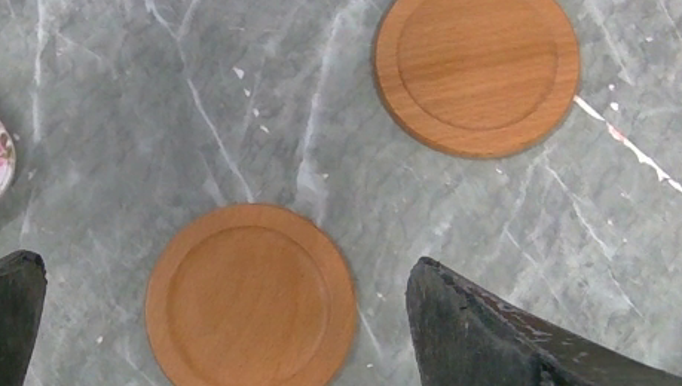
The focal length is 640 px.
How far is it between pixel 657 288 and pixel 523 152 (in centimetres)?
7.8

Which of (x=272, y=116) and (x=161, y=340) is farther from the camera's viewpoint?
(x=272, y=116)

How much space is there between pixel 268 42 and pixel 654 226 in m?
0.187

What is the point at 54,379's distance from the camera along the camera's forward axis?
0.268m

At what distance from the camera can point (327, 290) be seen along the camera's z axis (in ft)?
0.900

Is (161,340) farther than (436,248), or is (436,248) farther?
(436,248)

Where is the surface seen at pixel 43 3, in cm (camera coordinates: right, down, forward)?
(-14.8, -9.5, 30.2)

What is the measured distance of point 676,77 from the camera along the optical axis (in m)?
0.306

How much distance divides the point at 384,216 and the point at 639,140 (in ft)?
0.380

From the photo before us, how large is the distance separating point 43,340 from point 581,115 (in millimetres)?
259

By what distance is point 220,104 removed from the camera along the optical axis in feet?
0.968

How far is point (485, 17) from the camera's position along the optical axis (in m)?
0.301

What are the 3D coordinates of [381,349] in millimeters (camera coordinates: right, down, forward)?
(16, 66, 277)

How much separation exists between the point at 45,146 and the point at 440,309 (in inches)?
9.07

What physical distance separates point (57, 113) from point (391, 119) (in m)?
0.158

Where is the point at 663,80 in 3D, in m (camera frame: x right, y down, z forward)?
(0.141, -0.050, 0.305)

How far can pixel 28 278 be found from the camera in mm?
131

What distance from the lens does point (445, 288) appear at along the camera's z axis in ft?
0.408

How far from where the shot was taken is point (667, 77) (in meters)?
0.305

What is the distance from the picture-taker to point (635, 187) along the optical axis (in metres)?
0.295

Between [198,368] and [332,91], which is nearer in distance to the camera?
[198,368]
